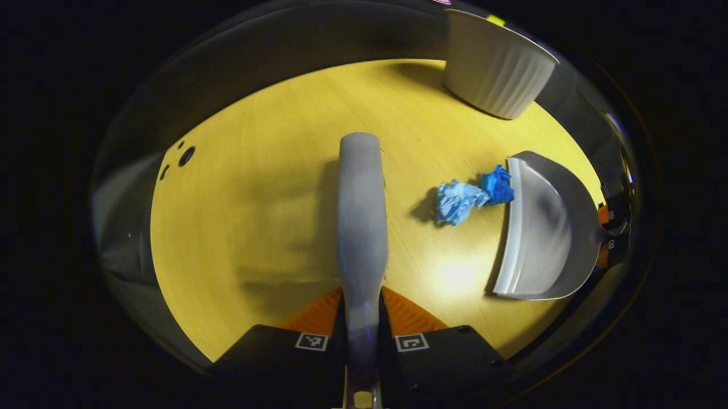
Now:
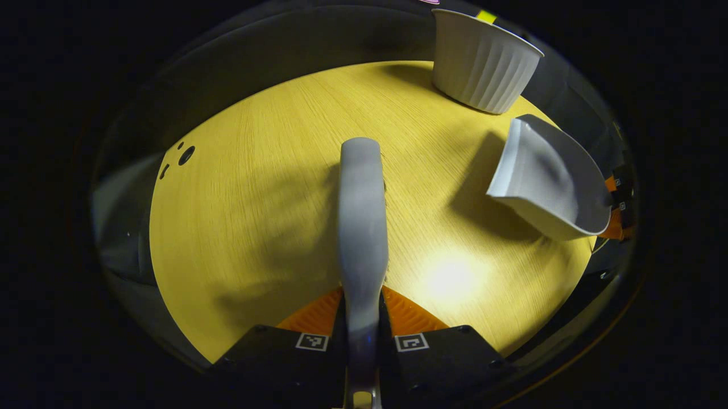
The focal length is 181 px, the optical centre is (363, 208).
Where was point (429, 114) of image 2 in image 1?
[439, 116]
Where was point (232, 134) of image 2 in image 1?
[234, 133]
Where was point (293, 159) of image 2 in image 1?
[297, 161]
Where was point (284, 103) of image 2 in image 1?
[288, 102]
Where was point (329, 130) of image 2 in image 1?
[335, 131]
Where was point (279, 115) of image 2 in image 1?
[283, 114]
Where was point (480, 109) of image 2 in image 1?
[492, 114]
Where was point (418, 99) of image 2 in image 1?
[428, 100]
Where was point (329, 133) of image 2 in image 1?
[335, 134]
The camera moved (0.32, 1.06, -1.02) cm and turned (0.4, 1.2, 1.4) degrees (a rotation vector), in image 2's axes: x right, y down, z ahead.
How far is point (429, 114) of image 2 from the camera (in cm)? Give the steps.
Match in image 1: (439, 116)
Lens distortion: too large to triangulate
Depth ≈ 25.0 cm
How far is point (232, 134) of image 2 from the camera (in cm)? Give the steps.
Match in image 1: (234, 133)
Lens distortion: too large to triangulate
Depth ≈ 23.9 cm
